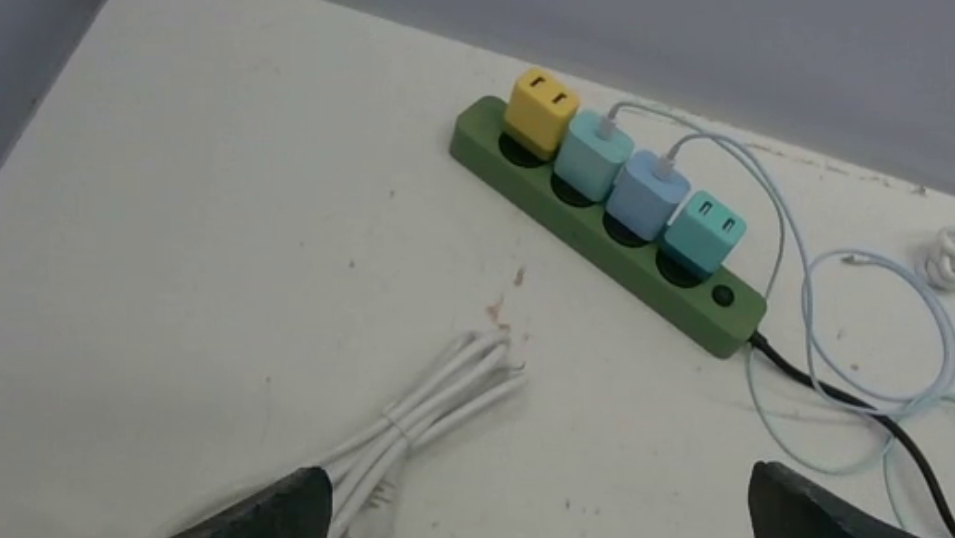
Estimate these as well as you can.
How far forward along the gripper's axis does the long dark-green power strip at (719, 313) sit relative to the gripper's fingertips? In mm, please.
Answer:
~259 millimetres
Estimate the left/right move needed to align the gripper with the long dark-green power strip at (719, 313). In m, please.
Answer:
0.102 metres right
